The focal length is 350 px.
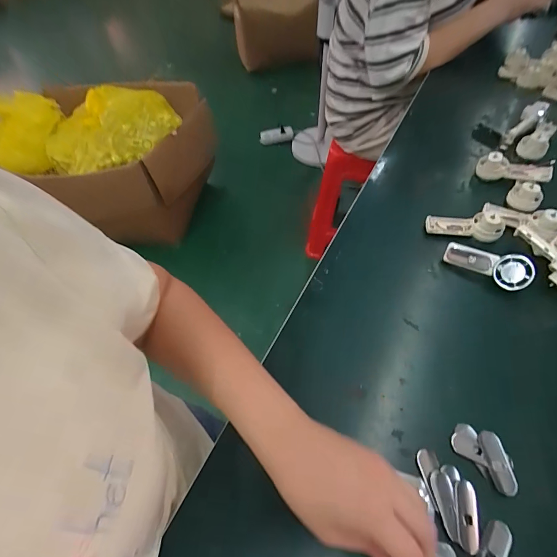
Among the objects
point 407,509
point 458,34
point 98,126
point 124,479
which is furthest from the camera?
point 98,126

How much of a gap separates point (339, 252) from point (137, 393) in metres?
0.31

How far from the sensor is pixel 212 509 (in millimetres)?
303

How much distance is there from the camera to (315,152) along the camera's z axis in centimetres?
169.9

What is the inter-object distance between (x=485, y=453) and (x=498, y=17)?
2.540 ft

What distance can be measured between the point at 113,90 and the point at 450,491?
4.328 feet

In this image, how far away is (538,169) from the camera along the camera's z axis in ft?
1.61

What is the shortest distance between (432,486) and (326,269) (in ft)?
0.82

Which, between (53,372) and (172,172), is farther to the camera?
(172,172)

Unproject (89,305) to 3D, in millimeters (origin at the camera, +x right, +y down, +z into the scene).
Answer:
(-114, 16, 208)

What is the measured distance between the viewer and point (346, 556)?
0.28 m

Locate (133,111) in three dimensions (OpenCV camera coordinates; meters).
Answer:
(-0.450, -0.518, 1.073)

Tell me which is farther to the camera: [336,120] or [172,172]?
[172,172]

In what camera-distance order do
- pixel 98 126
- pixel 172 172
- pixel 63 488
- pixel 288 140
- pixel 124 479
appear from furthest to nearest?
pixel 288 140, pixel 172 172, pixel 98 126, pixel 124 479, pixel 63 488

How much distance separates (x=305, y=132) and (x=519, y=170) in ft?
4.04

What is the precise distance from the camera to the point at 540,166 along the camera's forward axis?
0.49m

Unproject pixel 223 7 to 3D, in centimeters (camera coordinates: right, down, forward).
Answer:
(-27.7, -136.3, 174.0)

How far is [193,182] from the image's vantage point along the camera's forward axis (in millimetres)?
1578

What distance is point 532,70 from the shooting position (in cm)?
64.6

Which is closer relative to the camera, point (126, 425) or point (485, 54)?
point (126, 425)

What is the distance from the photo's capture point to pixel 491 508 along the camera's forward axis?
293 millimetres

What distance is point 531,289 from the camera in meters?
0.40

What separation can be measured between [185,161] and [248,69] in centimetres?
86.6
